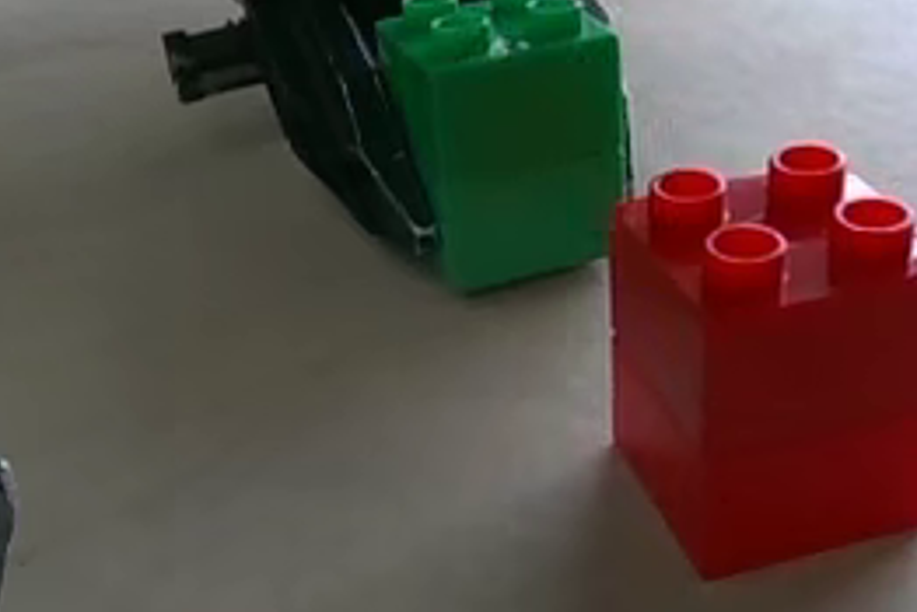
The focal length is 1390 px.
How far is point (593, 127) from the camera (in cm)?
21.6
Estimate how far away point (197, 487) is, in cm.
19.8
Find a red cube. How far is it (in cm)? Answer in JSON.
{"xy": [785, 365], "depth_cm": 15.7}
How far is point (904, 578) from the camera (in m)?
0.168
